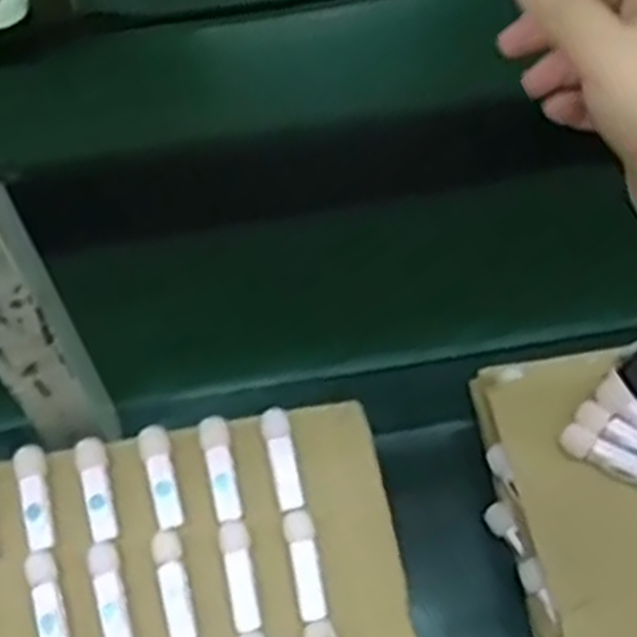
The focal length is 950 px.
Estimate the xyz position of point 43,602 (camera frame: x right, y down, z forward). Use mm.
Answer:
(-159, 165, 539)

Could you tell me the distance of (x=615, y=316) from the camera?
26.68 inches

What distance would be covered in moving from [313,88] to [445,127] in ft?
0.471

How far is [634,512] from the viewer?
595 mm

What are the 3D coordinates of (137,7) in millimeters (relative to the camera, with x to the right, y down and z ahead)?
(-170, -291, 892)

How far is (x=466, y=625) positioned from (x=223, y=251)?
0.382 meters

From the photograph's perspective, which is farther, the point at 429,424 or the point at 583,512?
the point at 429,424

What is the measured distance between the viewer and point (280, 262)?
0.826m

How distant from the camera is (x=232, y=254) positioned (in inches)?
33.06

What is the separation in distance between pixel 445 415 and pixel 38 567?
319 mm

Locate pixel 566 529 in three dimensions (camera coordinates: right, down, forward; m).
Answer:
(0.154, 0.132, 0.594)

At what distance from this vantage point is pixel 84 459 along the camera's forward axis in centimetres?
57.7

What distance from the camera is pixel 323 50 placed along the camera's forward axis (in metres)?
0.866

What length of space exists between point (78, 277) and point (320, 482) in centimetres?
36.5

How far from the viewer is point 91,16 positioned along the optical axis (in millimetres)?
887

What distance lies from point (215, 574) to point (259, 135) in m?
0.443

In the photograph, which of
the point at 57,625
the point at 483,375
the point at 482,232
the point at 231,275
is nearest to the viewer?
the point at 57,625

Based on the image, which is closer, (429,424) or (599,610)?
(599,610)

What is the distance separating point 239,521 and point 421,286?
286 mm

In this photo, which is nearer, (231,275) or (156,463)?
(156,463)

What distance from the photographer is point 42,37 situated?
2.875 ft

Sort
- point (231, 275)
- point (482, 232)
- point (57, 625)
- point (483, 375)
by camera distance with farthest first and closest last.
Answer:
point (231, 275), point (482, 232), point (483, 375), point (57, 625)

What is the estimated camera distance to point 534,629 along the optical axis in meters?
0.623
